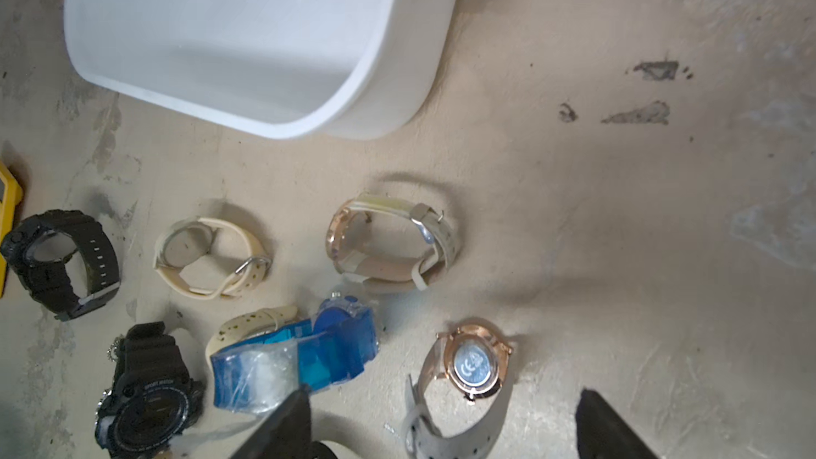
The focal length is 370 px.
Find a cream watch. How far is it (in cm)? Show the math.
Pixel: (184, 243)
Edge pixels: (155, 253), (269, 264)
Size in pixels = sqrt((269 - 155)^2 + (264 - 253)^2) = 115 px
Actual size: about 7.4 cm
Depth = focal length * actual size / size in pixels = 370 * 7.4 / 115 = 23.8 cm
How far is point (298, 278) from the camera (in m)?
0.232
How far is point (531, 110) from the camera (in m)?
0.174
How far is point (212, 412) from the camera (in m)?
0.259
